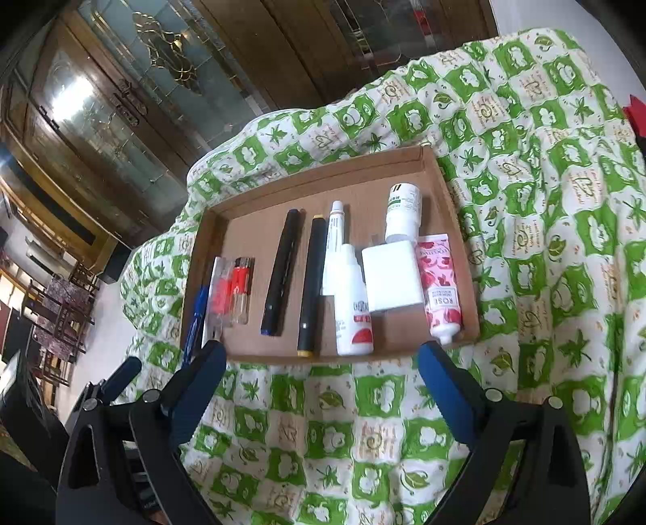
Prompt: Depth of the white block at (392, 279) from the viewer?
Response: Approximately 19.2 centimetres.

Prompt: How much greater is the camera distance to the spot at pixel (334, 237) than to the green label at (402, 214)?
Response: I'd say 3.9 centimetres.

Prompt: Range to the spot at pixel (431, 207)?
Response: It's about 23.3 centimetres away.

Prompt: Which sits closer to the camera, the white tube at (333, 238) or the spot at pixel (489, 343), in this frame?
Response: It looks like the spot at pixel (489, 343) is nearer.

Prompt: distance from camera to the spot at pixel (336, 120)?
Response: 22.5 centimetres or so.

Prompt: Depth reading at the spot at pixel (131, 246)?
Response: Approximately 213.1 centimetres.

